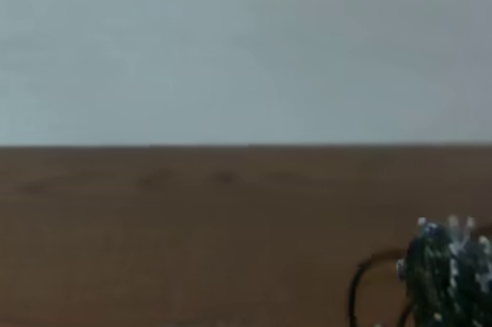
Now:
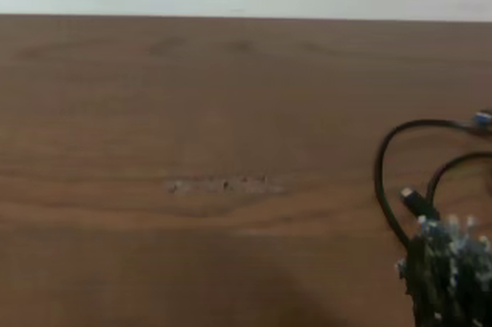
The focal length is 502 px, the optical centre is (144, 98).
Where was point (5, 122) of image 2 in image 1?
[7, 264]
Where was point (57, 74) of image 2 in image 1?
[55, 211]
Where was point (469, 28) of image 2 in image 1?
[432, 152]
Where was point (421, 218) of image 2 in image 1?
out of view
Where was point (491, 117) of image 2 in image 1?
hidden
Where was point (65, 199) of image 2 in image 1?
out of view
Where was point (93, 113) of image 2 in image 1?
[88, 252]
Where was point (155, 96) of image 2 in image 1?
[145, 232]
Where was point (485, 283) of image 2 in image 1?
on the gripper
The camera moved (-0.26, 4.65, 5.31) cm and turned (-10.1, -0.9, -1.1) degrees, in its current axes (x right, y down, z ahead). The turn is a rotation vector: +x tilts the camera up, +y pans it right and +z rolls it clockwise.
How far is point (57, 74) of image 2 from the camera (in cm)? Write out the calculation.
Same point in image 1: (55, 211)
Lens distortion: small
Corrected for the turn = (55, 211) rotated by (10.1, 0.9, 1.1) degrees = (64, 119)
Parallax in y = 119 - 74 = 45 px
Pixels from centre = 119 - 98 = 21 px
Depth = (focal length · move down - pixels from centre · move ahead) / parallax = (502 · 4.65 - 21 · 5.31) / 45 = (2334.3 - 111.51) / 45 = 2222.79 / 45 = 49.4 cm
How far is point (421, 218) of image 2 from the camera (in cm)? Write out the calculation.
Same point in image 1: out of view, so can't triangulate
Depth ≈ 32.8 cm
